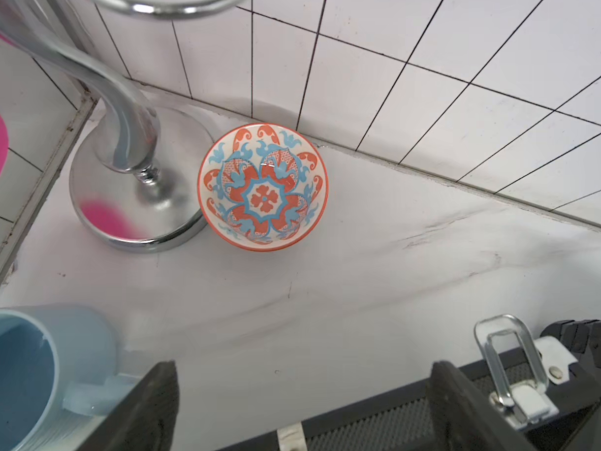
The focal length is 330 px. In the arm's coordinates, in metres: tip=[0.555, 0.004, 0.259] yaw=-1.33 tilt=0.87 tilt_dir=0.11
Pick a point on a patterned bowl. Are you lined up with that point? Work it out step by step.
Patterned bowl: at (262, 193)
Spot straight below the gripper: (249, 344)
Gap right in the picture ~ 0.006 m
Gap up in the picture ~ 0.135 m
Picture right, in the arm's axes = (cos(yaw), sin(yaw)) = (cos(-1.33), sin(-1.33)) = (0.238, -0.971)
Picture up, in the arm's axes = (-sin(yaw), cos(yaw)) = (0.971, 0.238)
Move = gap right * picture right + gap up * picture up = 0.006 * (0.238, -0.971) + 0.135 * (0.971, 0.238) = (0.133, 0.026) m
Target = tip + move = (0.555, 0.004) + (0.133, 0.026) = (0.688, 0.030) m
Length of the move = sqrt(0.133**2 + 0.026**2) = 0.136 m
Lined up (within 0.02 m)? 0.136 >= 0.02, so no
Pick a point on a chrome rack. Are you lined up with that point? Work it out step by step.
Chrome rack: at (134, 158)
Spot straight below the gripper: (249, 344)
Gap right in the picture ~ -0.106 m
Gap up in the picture ~ 0.135 m
Picture right, in the arm's axes = (cos(yaw), sin(yaw)) = (cos(-1.33), sin(-1.33)) = (0.238, -0.971)
Picture up, in the arm's axes = (-sin(yaw), cos(yaw)) = (0.971, 0.238)
Move = gap right * picture right + gap up * picture up = -0.106 * (0.238, -0.971) + 0.135 * (0.971, 0.238) = (0.106, 0.135) m
Target = tip + move = (0.555, 0.004) + (0.106, 0.135) = (0.661, 0.139) m
Length of the move = sqrt(0.106**2 + 0.135**2) = 0.172 m
Lined up (within 0.02 m)? 0.172 >= 0.02, so no
